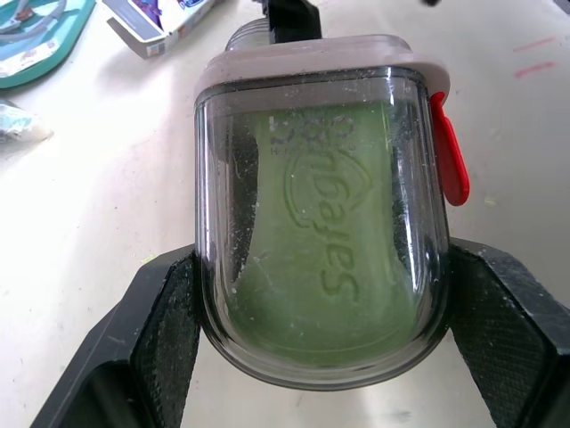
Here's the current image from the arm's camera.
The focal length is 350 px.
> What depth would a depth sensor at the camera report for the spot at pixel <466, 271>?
Approximately 8.1 cm.
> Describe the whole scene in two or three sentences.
Two black gripper fingers hold a clear case with a pale rim and a red tab on its right side, and a green bar of soap can be seen inside. Below is a white surface with a few faint marks, including reddish streaks at the upper right. Part of a teal item and an open box are visible near the top left.
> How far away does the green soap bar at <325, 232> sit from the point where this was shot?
Roughly 8.2 cm.
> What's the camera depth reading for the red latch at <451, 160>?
The depth is 9.0 cm.
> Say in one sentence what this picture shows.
A black gripper holds a clear container with a green bar of soap inside, above a white surface.
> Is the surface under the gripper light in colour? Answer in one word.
Yes
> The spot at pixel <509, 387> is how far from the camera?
The depth is 6.6 cm.
